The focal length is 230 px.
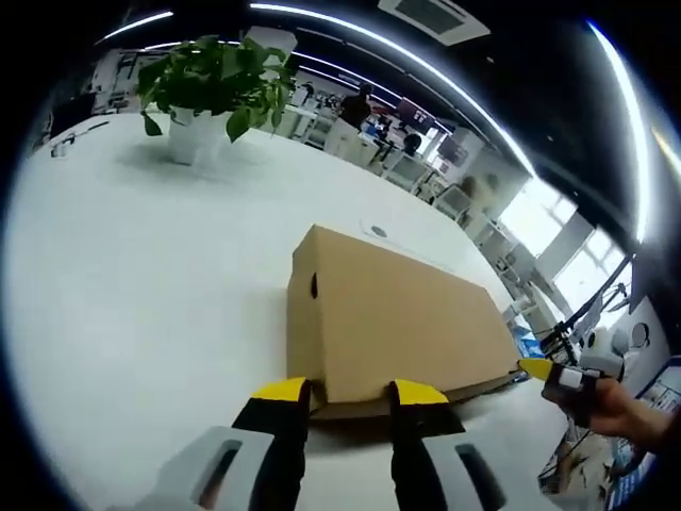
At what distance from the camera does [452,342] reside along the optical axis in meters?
0.169

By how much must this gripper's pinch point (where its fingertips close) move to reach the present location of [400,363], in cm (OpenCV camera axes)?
(3.4, 0.4, 0.7)

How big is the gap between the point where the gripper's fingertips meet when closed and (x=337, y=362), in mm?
13

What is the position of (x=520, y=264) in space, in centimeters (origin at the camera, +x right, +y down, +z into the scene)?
(241.5, -17.8, 250.2)

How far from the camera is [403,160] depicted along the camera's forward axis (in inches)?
87.91

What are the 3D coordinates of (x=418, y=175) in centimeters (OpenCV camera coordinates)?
(81.5, -121.5, 239.1)

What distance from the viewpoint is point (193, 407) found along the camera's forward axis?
0.397 ft

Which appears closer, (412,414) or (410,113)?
(412,414)

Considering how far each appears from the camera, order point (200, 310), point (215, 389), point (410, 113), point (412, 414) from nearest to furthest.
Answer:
1. point (412, 414)
2. point (215, 389)
3. point (200, 310)
4. point (410, 113)

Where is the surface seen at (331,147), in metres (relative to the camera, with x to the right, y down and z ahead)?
(-0.232, -1.584, 2.407)

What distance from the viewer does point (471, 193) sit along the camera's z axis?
258.3 centimetres

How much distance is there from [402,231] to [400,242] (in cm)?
7.5

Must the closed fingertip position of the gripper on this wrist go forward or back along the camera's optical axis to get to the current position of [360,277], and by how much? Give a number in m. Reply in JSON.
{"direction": "forward", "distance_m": 0.042}

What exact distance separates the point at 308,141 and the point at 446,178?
229.6 centimetres

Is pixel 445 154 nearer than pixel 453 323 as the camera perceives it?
No

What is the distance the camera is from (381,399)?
0.360 ft

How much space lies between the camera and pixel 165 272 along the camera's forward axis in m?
0.183

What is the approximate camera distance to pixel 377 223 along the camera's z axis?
0.528m

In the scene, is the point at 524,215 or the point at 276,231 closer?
the point at 276,231

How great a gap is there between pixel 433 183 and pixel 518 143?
2.316 meters

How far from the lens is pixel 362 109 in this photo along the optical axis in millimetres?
2068

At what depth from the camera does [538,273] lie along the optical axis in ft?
9.957

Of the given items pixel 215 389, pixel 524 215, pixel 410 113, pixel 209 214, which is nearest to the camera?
pixel 215 389

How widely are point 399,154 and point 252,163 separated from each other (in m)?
2.216

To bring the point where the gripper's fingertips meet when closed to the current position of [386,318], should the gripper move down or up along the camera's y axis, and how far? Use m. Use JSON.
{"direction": "up", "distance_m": 0.022}

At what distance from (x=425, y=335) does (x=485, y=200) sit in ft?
11.522

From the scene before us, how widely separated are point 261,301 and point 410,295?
0.153m
